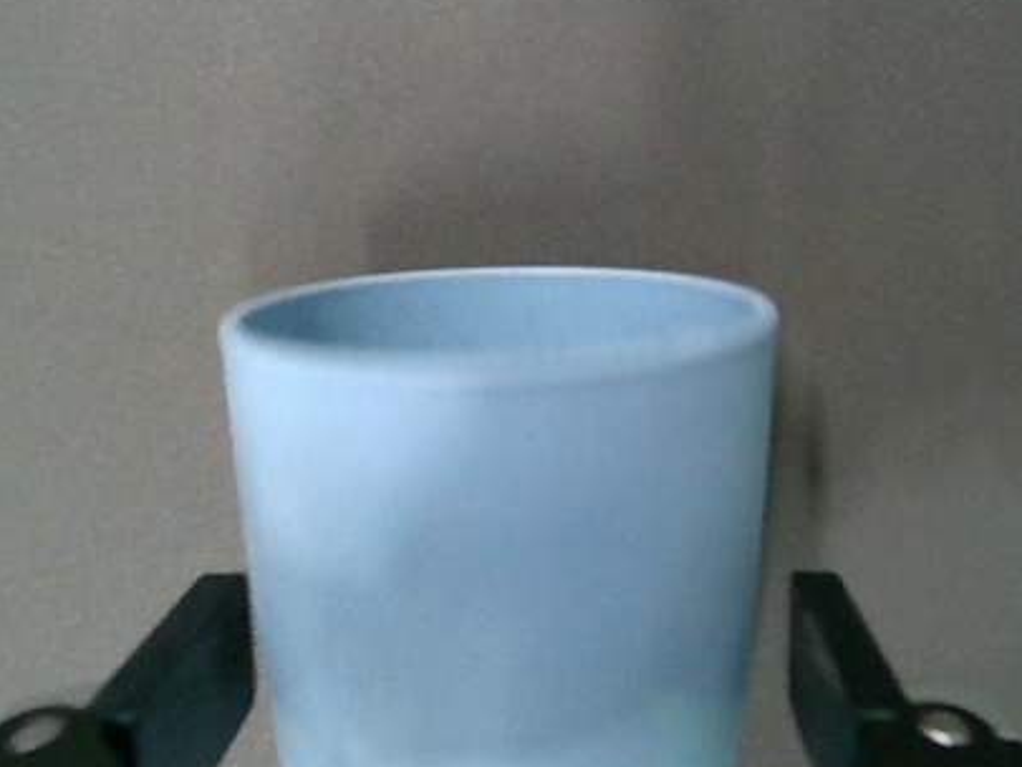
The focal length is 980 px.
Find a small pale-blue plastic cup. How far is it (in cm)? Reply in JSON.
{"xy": [500, 468], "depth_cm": 11.3}
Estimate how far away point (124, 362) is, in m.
0.18
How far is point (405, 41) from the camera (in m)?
0.18
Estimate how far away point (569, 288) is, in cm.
17.4
